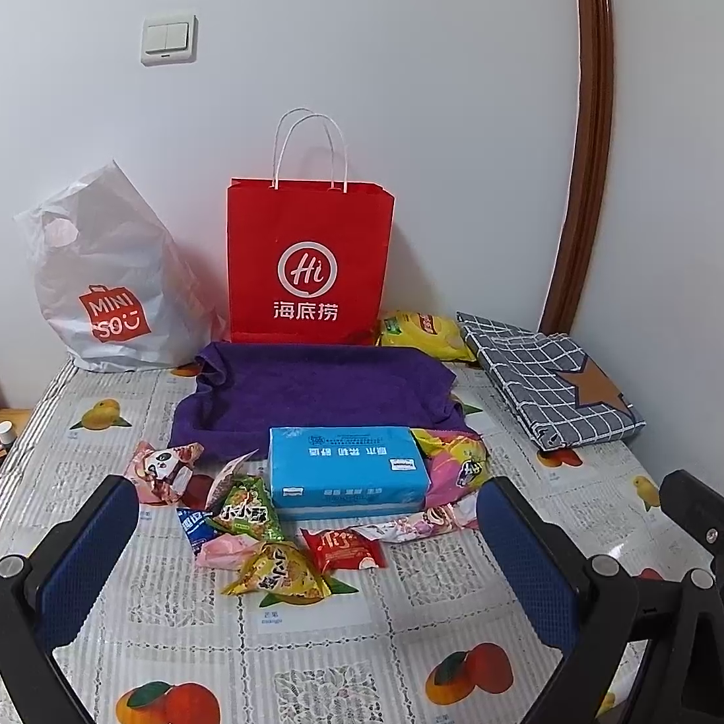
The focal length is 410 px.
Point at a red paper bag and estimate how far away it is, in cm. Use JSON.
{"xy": [310, 262], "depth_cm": 56.8}
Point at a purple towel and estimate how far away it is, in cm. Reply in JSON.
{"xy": [315, 394], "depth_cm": 57.8}
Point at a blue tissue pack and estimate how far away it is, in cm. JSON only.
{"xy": [345, 473], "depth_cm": 37.7}
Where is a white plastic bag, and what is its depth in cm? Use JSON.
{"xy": [111, 295], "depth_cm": 51.4}
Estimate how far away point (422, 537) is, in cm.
36.2
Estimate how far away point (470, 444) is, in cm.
40.9
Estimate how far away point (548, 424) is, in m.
0.499
